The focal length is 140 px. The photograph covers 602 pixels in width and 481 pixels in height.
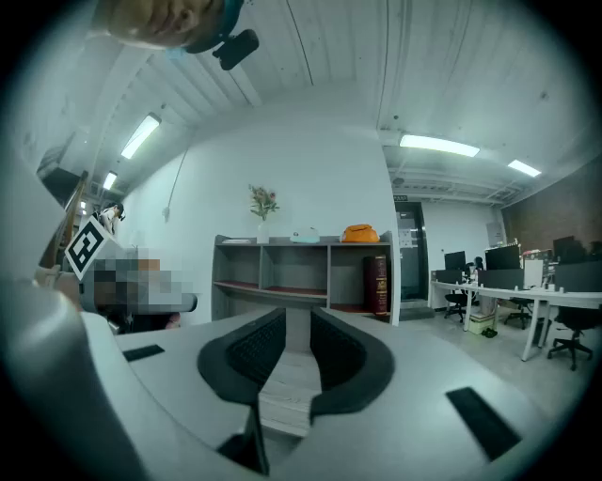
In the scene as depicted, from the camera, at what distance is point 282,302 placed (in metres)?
0.722

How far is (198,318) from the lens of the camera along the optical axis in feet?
2.754

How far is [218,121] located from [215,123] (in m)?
0.045

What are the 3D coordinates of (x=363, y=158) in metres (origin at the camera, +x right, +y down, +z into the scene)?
(0.381, -0.492, 0.758)

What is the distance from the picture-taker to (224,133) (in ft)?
3.848

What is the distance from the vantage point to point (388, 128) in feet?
4.769

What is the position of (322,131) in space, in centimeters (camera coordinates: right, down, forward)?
(15.2, -77.3, 86.9)

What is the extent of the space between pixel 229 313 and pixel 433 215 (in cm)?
450.4

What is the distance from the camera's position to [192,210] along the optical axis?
104.6cm

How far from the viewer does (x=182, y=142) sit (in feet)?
4.692

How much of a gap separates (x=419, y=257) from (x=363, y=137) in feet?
11.332

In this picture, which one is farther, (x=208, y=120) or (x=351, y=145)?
(x=208, y=120)

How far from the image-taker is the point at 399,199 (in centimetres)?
277.4

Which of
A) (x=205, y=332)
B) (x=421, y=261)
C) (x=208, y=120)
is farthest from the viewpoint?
(x=421, y=261)

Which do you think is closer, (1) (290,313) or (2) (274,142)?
(1) (290,313)

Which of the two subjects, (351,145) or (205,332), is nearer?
(205,332)

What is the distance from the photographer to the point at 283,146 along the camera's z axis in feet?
3.025

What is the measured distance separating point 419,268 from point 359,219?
345.4 cm

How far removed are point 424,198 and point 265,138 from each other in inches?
158.28

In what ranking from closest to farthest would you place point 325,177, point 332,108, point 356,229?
point 356,229 → point 325,177 → point 332,108

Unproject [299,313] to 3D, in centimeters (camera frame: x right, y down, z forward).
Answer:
(-0.7, 38.8, 69.0)

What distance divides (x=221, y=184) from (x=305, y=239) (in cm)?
86.2

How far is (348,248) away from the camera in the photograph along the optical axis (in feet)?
2.153
